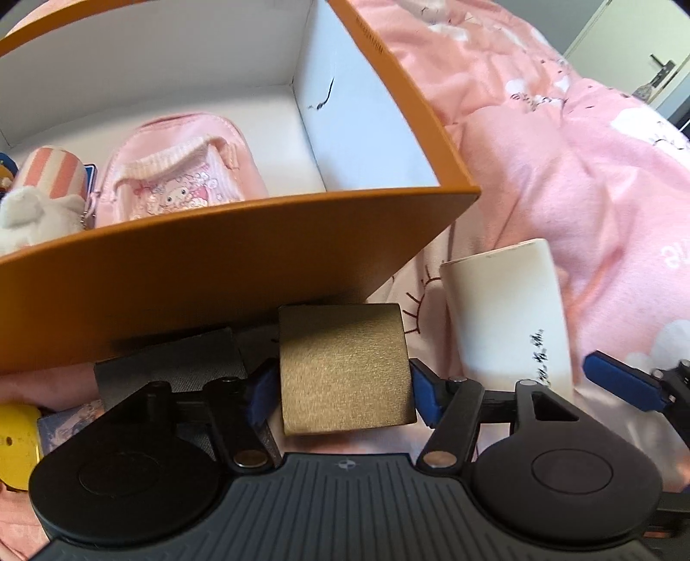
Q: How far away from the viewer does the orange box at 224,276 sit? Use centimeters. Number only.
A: 9.9
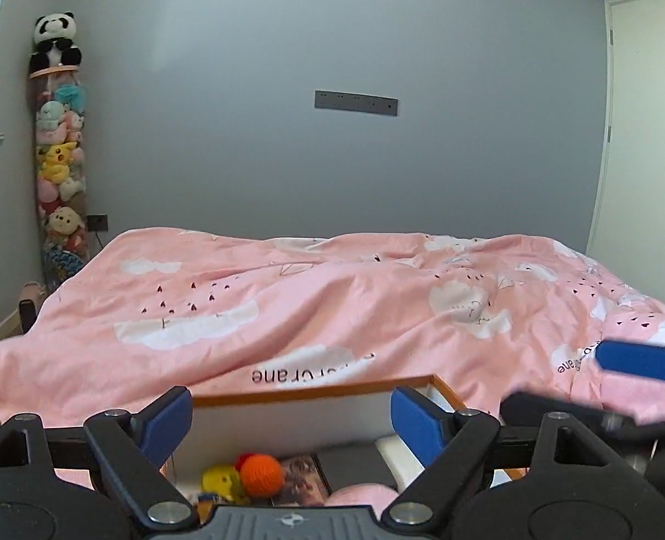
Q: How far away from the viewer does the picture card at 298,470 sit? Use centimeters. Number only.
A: 40.0
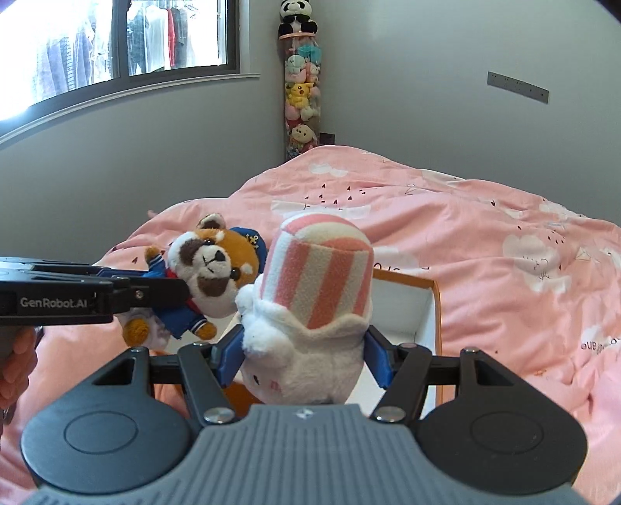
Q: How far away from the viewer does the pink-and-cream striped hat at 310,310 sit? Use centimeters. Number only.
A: 11.9
